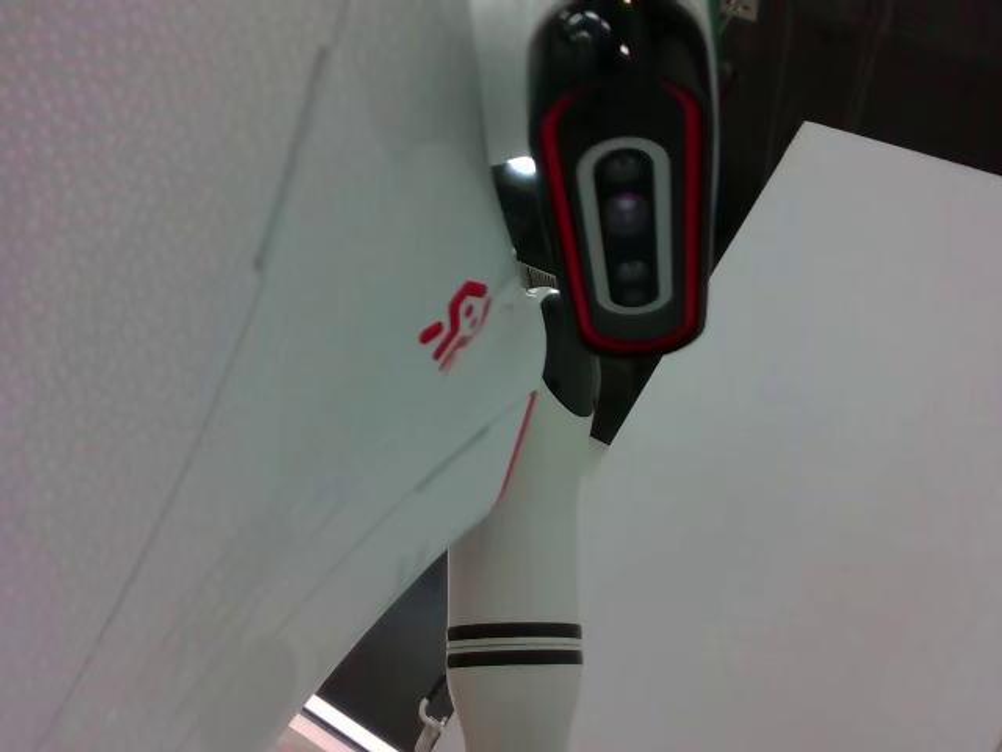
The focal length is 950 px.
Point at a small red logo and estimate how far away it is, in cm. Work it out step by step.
Location: (472, 304)
Endpoints: (433, 352), (488, 289)
Size in pixels = √((488 - 433)² + (352 - 289)²) = 84 px
Physical size ≈ 2.6 cm
Depth = focal length × physical size / size in pixels = 950 × 2.6 / 84 = 29.4 cm
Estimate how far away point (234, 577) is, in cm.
25.5
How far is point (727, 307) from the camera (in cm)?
93.7
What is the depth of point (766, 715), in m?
0.773
